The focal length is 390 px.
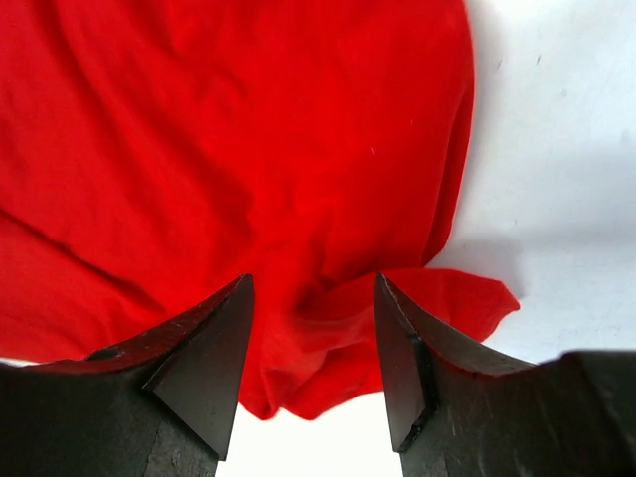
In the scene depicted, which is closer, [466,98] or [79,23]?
[466,98]

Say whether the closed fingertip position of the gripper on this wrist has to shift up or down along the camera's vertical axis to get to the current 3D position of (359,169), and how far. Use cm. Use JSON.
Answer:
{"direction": "up", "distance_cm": 5.8}

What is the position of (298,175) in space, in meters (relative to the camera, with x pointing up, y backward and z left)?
(0.037, -0.236, 0.017)

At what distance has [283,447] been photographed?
0.277 m

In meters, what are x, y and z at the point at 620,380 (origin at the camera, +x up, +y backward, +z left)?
(-0.012, -0.032, -0.025)

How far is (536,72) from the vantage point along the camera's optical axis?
0.676 feet

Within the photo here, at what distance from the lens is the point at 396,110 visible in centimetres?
22.0

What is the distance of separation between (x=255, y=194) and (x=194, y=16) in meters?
0.112

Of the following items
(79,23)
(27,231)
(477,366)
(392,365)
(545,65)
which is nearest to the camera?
(477,366)

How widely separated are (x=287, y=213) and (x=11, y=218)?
8.66 inches

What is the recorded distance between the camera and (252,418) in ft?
0.913

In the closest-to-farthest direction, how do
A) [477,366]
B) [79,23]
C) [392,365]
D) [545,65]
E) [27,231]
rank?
[477,366]
[392,365]
[545,65]
[79,23]
[27,231]

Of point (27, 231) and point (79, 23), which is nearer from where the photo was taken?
point (79, 23)

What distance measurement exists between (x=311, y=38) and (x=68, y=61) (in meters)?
0.166

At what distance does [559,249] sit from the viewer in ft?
0.713

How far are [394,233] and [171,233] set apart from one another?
0.145 m

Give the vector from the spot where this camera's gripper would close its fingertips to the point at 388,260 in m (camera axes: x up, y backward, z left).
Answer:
(0.004, -0.077, -0.041)

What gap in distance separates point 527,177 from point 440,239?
0.190ft

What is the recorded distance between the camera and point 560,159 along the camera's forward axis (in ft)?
0.689

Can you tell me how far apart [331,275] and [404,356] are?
148 mm

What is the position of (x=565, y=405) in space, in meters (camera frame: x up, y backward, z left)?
(-0.015, -0.034, -0.021)

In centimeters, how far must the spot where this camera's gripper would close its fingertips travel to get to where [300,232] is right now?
9.3

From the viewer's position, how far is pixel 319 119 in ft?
0.754

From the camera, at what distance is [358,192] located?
0.753ft

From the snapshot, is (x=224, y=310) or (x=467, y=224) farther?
(x=467, y=224)

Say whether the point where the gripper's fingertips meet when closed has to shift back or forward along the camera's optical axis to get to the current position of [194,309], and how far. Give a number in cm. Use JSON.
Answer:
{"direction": "back", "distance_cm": 4.2}

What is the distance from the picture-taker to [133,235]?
26.5cm
